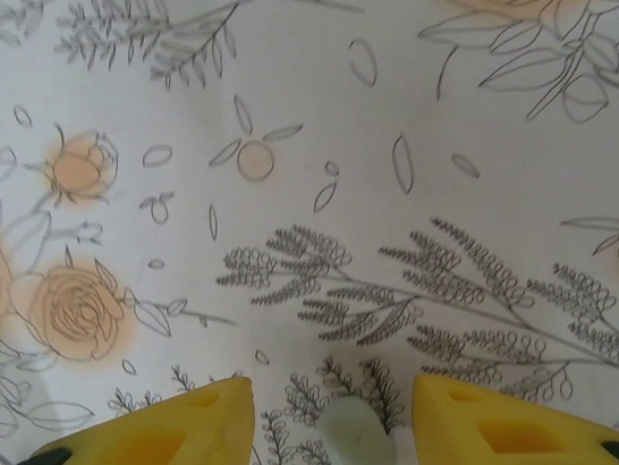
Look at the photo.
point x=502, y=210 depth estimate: 97 millimeters
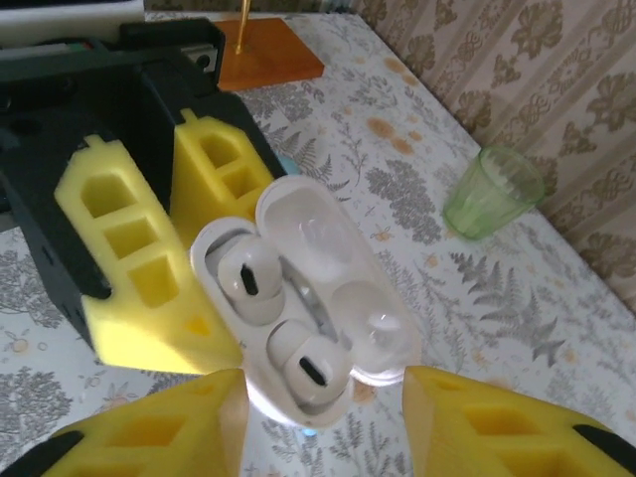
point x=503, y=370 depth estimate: 384 millimeters
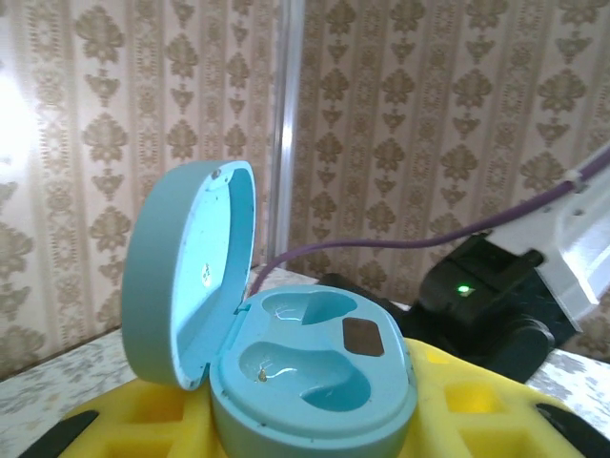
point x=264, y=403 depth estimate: 58 millimeters
